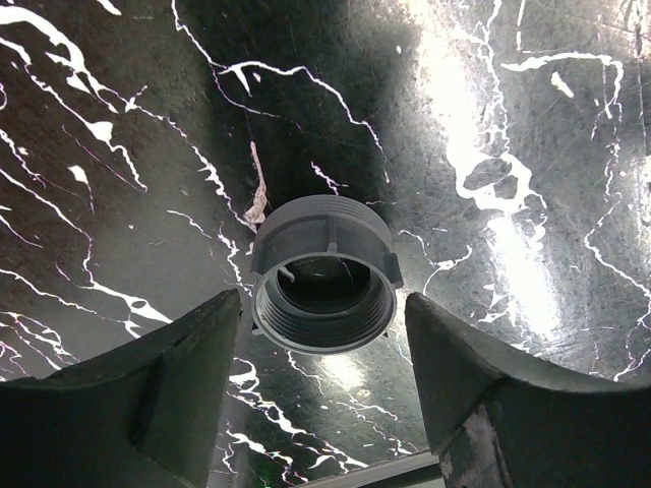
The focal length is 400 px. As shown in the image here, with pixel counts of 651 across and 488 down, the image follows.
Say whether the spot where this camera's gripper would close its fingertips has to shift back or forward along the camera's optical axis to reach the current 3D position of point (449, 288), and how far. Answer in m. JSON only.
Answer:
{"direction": "forward", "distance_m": 0.029}

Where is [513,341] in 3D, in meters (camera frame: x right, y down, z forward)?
(0.095, 0.048, 0.200)

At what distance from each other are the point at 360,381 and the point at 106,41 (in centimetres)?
18.9

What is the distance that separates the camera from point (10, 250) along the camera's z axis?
0.162 m

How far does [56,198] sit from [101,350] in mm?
89

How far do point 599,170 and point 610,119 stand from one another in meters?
0.019

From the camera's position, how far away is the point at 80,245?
0.161 m

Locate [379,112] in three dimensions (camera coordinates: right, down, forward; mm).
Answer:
(17, -45, 130)

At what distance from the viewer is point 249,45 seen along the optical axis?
0.387 feet

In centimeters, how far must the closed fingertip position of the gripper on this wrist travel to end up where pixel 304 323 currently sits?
1.6

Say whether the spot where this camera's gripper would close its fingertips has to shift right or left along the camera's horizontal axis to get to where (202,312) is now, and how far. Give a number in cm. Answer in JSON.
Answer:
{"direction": "left", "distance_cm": 3.4}

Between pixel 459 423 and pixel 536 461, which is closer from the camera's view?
pixel 536 461

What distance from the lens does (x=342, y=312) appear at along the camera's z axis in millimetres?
163

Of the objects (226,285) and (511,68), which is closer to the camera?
(511,68)

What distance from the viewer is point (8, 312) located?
183mm

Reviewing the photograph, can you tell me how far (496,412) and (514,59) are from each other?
10.4 centimetres

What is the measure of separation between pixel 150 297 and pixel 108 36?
107 millimetres

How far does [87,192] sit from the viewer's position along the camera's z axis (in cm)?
14.7

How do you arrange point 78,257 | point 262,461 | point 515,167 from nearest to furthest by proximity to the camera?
point 515,167, point 78,257, point 262,461

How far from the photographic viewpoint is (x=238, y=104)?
128 millimetres

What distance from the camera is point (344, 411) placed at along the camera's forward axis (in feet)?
0.777

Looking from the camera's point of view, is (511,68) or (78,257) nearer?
(511,68)

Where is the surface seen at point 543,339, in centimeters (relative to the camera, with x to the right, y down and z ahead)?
(11.0, 4.7, 20.0)

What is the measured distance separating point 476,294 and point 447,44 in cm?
10.8

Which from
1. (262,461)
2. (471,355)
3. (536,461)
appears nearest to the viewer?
(536,461)

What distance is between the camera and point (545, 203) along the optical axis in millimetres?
152

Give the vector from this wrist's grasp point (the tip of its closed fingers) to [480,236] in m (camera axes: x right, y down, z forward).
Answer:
(0.064, -0.024, 0.012)
